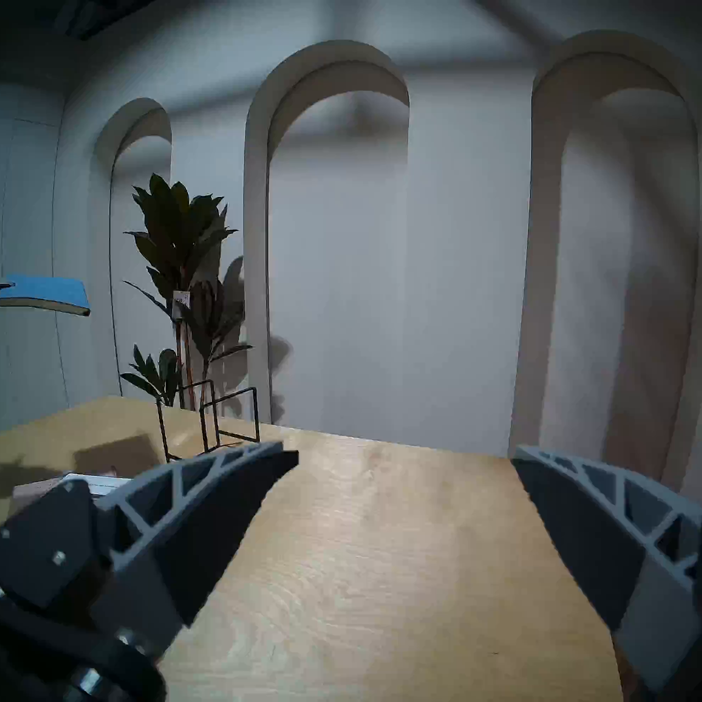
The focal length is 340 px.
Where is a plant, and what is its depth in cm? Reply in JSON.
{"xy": [159, 381], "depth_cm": 153.9}
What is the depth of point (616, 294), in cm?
144.1
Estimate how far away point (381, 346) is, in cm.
172.6
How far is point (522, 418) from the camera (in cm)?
162.8
